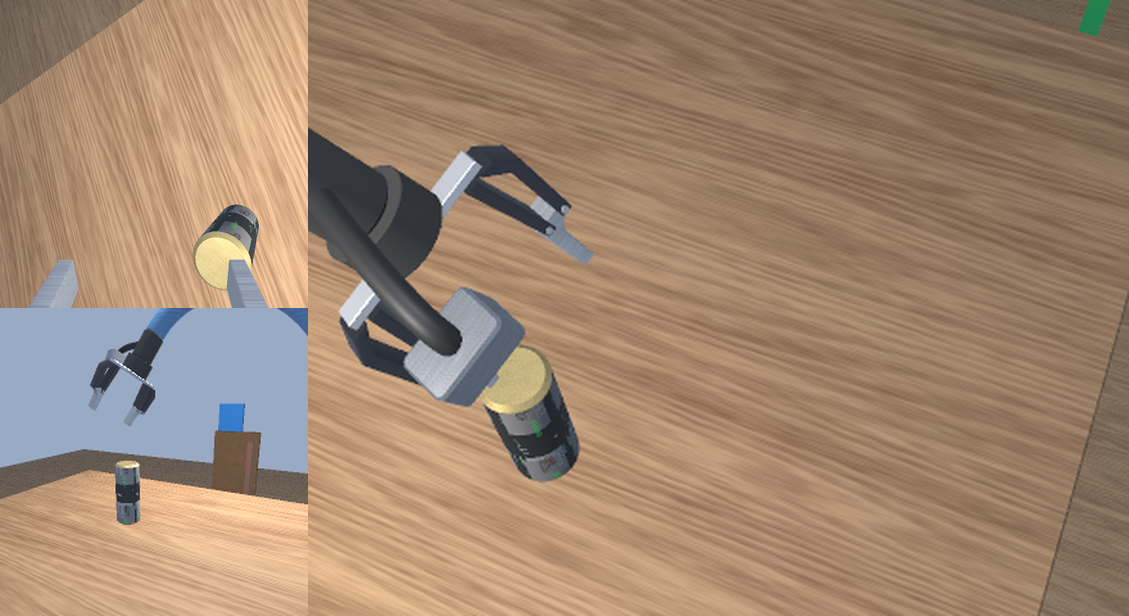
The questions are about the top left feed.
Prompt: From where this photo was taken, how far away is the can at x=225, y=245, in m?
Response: 0.21 m.

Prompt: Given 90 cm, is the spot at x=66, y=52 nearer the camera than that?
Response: Nope.

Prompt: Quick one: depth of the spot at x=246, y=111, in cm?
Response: 33 cm.

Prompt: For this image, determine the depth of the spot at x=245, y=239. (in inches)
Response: 9 in.

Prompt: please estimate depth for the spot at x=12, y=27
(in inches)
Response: 80 in.

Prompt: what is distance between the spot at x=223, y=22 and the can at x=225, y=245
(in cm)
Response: 31 cm.

